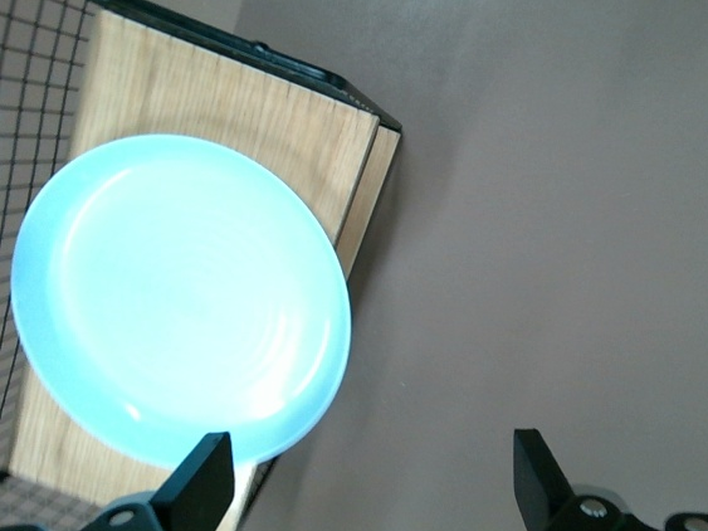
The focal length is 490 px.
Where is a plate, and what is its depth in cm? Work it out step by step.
Pixel: (180, 298)
Endpoints: (14, 309), (346, 290)
Size in the image = √((346 − 14)² + (309 − 290)²) = 333 px
Actual size ≈ 17.8 cm
Depth = focal length × actual size / size in the image = 490 × 17.8 / 333 = 26.2 cm
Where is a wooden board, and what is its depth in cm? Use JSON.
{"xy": [149, 83], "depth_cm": 24.8}
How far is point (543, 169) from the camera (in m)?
0.40
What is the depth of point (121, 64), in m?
0.25
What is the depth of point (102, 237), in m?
0.26
